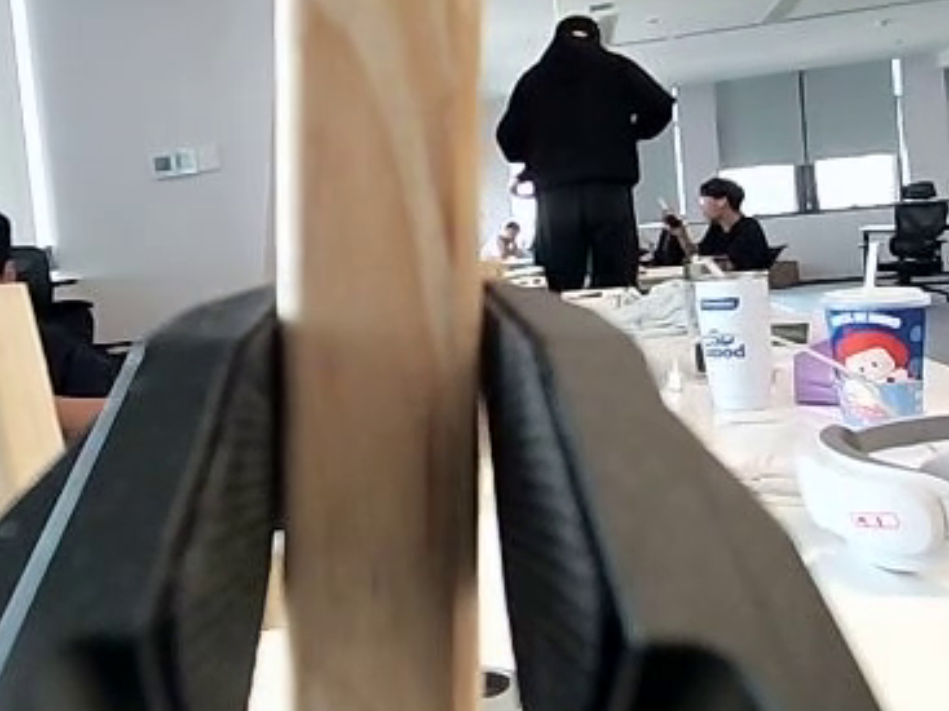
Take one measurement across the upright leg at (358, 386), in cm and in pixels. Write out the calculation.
Real span: about 2.1 cm
Opposite edges: (285, 386), (477, 386)
Span in pixels = 477 - 285 = 192 px
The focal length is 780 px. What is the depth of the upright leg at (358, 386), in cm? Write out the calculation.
Distance = focal length * real span / span in pixels = 780 * 2.1 / 192 = 8.5 cm
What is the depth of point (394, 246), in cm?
8.3
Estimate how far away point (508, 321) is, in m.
0.080
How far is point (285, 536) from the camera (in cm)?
8.6
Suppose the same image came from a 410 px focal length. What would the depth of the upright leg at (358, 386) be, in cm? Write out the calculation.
Distance = focal length * real span / span in pixels = 410 * 2.1 / 192 = 4.5 cm
